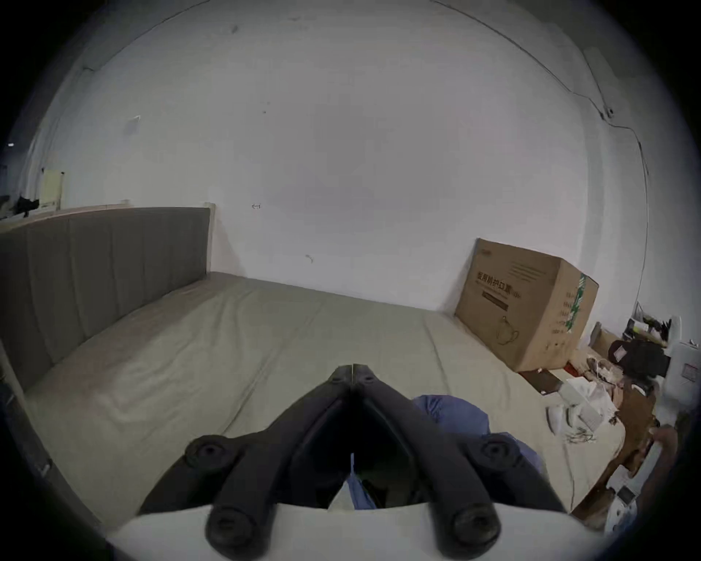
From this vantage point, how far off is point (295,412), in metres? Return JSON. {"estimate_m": 0.07}
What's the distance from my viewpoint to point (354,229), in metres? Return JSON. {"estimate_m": 1.04}
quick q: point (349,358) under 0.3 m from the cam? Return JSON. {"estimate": false}
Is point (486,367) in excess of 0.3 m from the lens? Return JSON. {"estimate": true}
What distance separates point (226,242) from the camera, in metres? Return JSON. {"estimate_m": 1.01}
